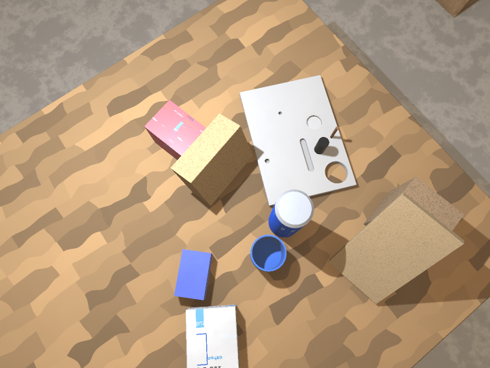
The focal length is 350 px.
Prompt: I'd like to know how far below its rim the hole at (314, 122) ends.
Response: 0.5 cm.

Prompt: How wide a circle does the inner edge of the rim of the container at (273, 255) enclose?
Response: 5.0 cm.

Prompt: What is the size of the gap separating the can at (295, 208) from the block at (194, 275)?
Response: 10.5 cm.

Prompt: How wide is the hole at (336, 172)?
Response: 4.0 cm.

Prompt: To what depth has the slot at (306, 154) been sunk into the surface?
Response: 0.5 cm.

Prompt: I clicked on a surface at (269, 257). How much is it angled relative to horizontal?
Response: 0°.

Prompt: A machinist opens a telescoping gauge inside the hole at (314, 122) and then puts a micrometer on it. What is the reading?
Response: 2.8 cm.

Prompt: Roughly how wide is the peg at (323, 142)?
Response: 1.9 cm.

